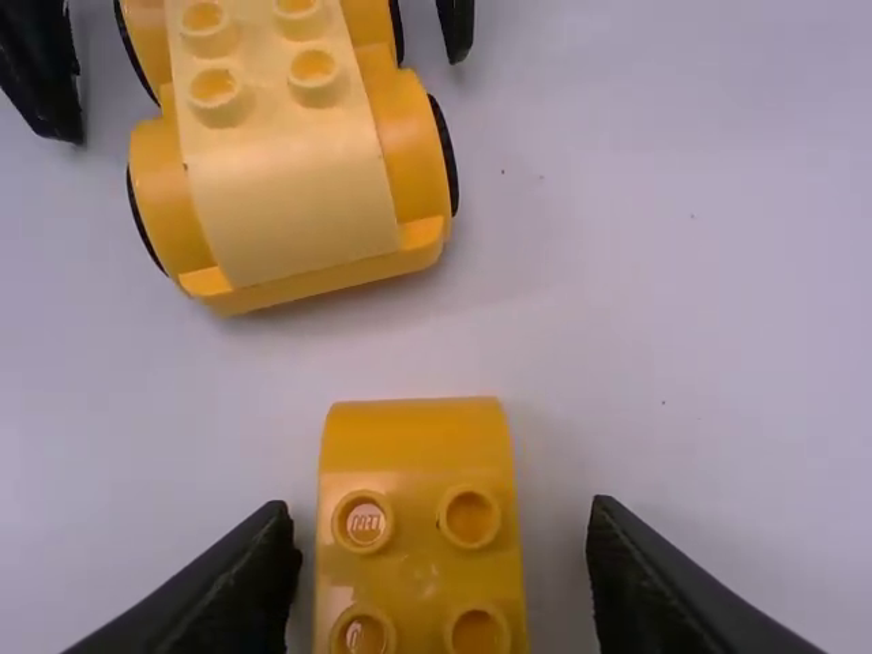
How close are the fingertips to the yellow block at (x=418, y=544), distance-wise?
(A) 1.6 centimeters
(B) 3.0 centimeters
(A)
